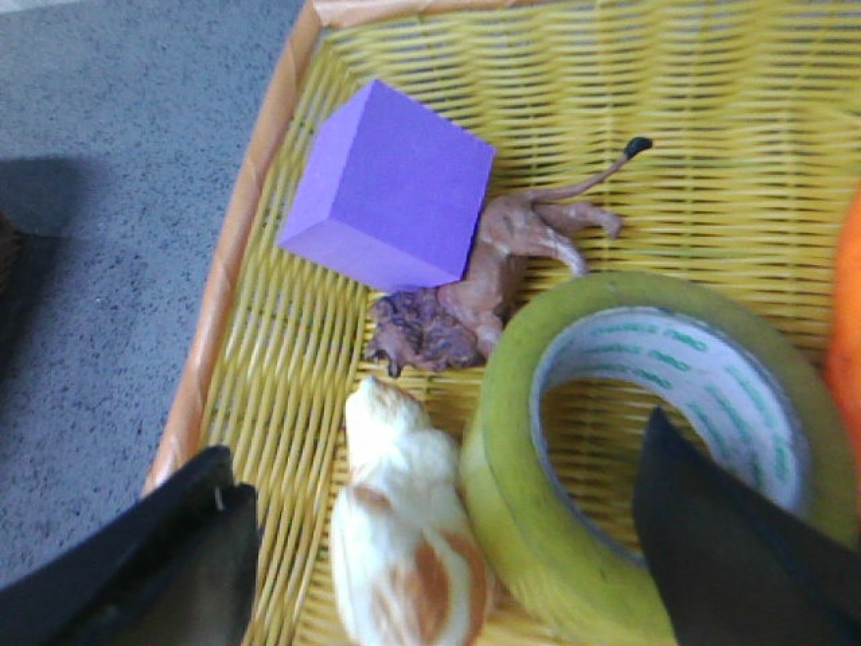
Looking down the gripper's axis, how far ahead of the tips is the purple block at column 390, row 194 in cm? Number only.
14.6
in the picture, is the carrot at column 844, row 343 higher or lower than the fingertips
higher
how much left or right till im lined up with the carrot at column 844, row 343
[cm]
13.5 to the right
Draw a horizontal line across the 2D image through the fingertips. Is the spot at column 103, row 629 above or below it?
below
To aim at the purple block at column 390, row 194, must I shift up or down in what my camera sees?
up
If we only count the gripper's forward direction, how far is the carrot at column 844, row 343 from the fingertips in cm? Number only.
10.6
